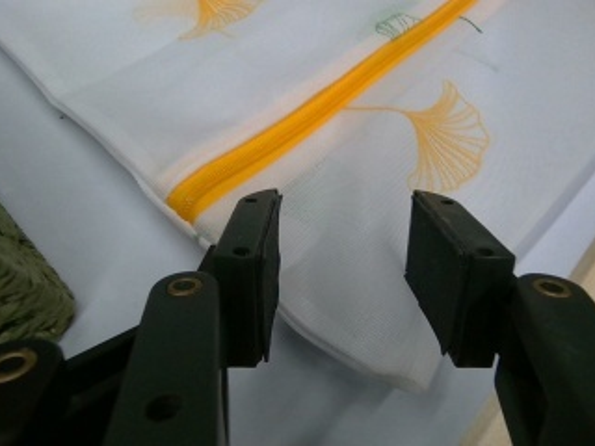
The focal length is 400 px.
From the lens, the point at (198, 34) is about 17.8 centimetres away.
In the real scene, the point at (398, 171) and the point at (198, 34) are separated by 11.2 centimetres, point to point.
Between the point at (551, 106) and the point at (320, 381), the object deeper in the scene is the point at (551, 106).
The point at (170, 47) has a depth from the camera of 17.4 centimetres.
Between the point at (590, 235) and the point at (125, 69), the one closer to the camera is the point at (590, 235).
The camera is separated from the point at (398, 171) by 13.0 centimetres.
A string stretched from the point at (551, 106) to the point at (125, 69) would measure 17.3 centimetres.
The Euclidean distance from the point at (590, 235) to the point at (320, 381) measures 9.7 centimetres.
